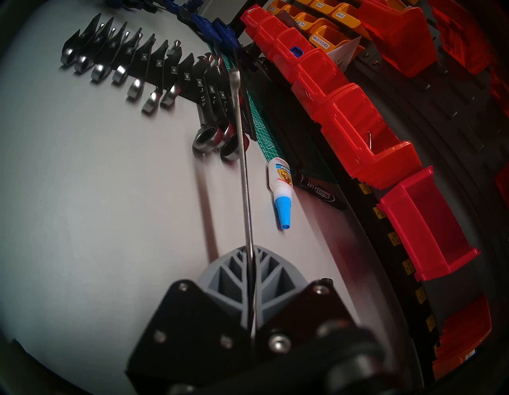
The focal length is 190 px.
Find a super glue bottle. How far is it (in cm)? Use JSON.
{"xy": [280, 177], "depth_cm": 24.2}
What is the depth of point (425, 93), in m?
0.284
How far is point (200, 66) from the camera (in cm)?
24.6
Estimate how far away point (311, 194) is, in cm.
33.0
